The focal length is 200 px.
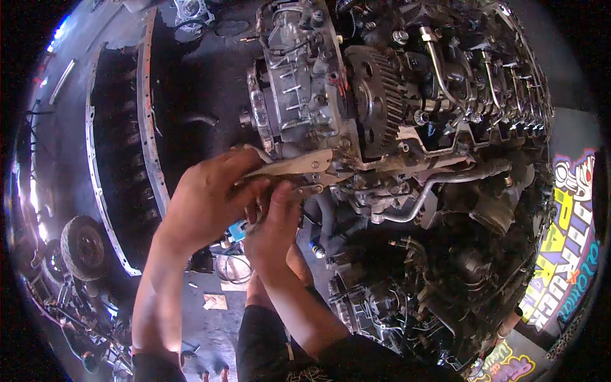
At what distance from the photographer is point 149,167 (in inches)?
16.75

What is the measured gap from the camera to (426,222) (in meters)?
0.635

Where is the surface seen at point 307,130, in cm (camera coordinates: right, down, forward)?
(-0.5, -18.2, 52.4)

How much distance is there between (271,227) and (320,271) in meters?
1.121

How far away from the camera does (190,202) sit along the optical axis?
0.168m

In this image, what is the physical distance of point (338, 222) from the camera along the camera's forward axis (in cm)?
123.5

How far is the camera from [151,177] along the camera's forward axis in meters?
0.429

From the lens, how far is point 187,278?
1.058 m

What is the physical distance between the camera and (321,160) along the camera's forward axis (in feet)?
0.771

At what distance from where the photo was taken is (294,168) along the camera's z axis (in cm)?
22.9

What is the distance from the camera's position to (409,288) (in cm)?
68.0

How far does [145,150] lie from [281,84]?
1.451 feet

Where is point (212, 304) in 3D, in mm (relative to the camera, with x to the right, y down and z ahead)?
(-663, 746, 1067)

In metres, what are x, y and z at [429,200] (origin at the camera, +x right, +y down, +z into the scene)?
(0.421, 0.016, 0.589)
